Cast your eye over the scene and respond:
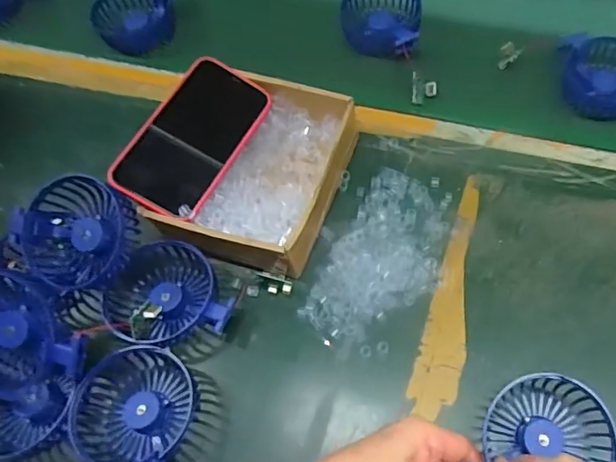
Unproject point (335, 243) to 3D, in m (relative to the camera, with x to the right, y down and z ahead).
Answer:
(0.025, 0.012, 0.440)

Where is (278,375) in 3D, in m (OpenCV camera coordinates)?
(-0.023, 0.119, 0.407)

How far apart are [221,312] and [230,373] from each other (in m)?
0.053

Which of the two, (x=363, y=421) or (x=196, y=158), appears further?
(x=196, y=158)

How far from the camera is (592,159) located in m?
0.442

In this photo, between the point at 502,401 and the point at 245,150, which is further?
the point at 245,150

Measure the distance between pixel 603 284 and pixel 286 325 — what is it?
26.9 cm

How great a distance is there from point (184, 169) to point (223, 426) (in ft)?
0.706

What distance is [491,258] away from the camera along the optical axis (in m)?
0.418

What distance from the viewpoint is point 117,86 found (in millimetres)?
578

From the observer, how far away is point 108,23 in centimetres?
62.1

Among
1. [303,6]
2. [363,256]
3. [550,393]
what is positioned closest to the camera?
[550,393]

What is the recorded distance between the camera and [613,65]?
18.90 inches

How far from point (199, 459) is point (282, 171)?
10.22 inches

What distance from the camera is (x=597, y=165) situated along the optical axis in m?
0.437

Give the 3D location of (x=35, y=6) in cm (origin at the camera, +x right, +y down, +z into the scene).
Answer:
(-32.2, -26.7, 67.3)

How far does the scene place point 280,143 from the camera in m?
0.491

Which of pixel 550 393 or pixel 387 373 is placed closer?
pixel 550 393

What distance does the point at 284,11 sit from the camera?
1.745 feet

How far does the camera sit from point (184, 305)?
17.32 inches

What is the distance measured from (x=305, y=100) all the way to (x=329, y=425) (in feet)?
0.946

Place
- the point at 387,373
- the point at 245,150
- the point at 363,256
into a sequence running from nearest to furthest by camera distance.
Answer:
1. the point at 387,373
2. the point at 363,256
3. the point at 245,150

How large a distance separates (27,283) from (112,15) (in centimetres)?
35.5
